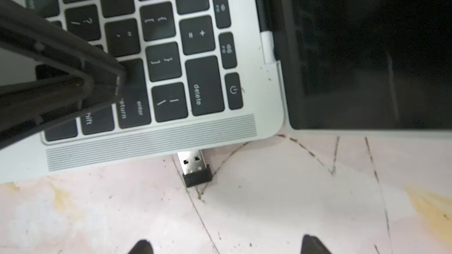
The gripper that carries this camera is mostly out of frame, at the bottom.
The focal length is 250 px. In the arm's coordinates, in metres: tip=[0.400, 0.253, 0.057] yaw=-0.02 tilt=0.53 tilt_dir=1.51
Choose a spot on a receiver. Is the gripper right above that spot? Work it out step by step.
Receiver: at (194, 168)
Where the gripper would land: (224, 216)
Gap right in the picture: about -0.016 m
Gap up in the picture: about 0.025 m
Picture right, in the arm's axes = (cos(yaw), sin(yaw)) = (cos(-0.02), sin(-0.02)) = (1.000, -0.020)
Picture up, in the arm's axes = (-sin(yaw), cos(yaw)) = (0.020, 1.000)
Move = gap right * picture right + gap up * picture up = -0.016 * (1.000, -0.020) + 0.025 * (0.020, 1.000) = (-0.015, 0.025) m
New position = tip + move = (0.400, 0.253) + (-0.015, 0.025) = (0.385, 0.278) m
Length of the move = sqrt((-0.015)^2 + 0.025^2) = 0.029 m
Lined up (within 0.02 m)? 0.029 >= 0.02, so no
